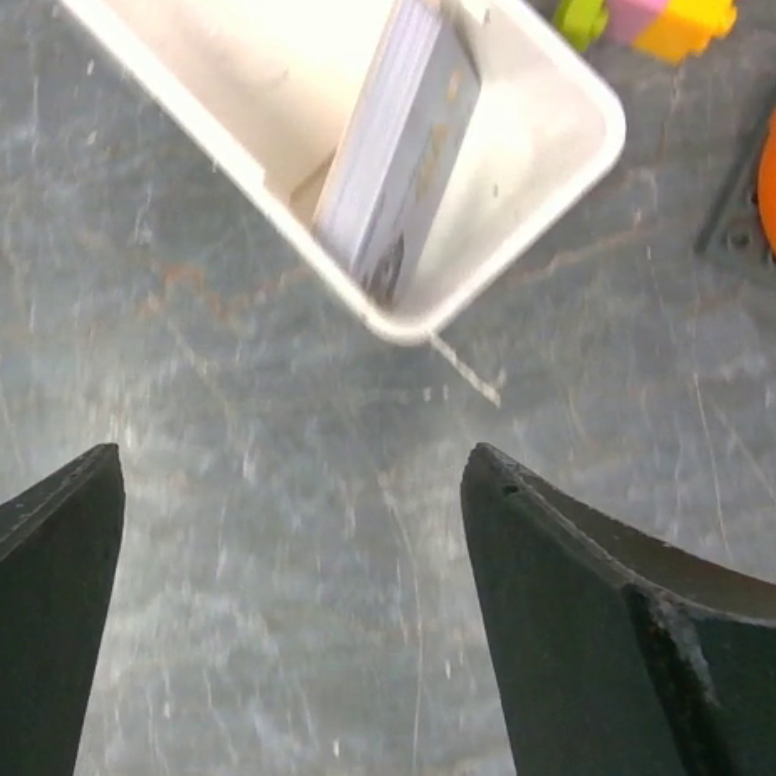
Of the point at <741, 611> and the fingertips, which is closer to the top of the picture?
The fingertips

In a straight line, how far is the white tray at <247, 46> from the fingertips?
Approx. 193mm

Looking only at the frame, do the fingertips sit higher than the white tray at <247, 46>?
No

